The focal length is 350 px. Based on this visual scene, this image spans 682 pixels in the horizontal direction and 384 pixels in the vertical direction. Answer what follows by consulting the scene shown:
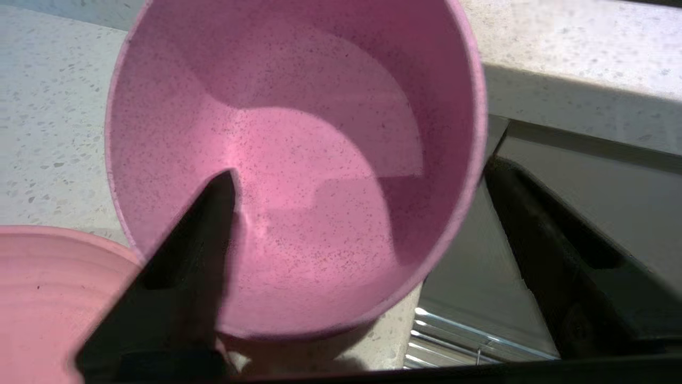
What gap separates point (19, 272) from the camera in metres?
0.13

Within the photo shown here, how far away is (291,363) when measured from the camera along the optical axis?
0.442ft

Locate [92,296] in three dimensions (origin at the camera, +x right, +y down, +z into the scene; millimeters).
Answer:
(-96, 39, 133)

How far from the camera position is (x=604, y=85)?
19.9 cm

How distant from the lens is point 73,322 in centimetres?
13.3

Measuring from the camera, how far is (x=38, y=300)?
0.13 m

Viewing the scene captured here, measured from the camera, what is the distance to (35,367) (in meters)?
0.13

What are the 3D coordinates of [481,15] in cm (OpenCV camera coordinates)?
(9.9, -12.8, 24.1)

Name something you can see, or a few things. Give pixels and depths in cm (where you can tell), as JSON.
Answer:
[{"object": "pink bowl", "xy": [320, 203]}, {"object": "pink plate", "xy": [42, 298], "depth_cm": 13.2}, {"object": "speckled countertop", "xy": [48, 133]}]

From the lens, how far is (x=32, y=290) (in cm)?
13.2

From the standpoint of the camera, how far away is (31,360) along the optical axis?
0.13 m
